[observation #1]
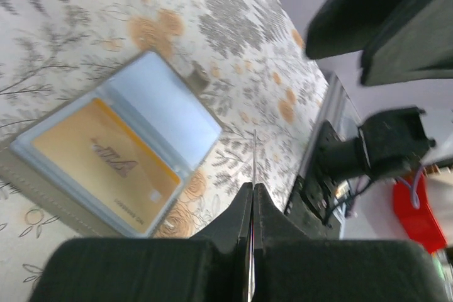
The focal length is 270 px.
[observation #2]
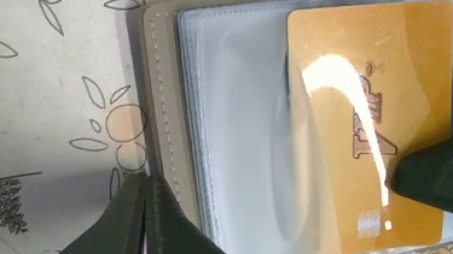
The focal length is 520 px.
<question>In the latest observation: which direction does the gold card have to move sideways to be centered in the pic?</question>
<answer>left</answer>
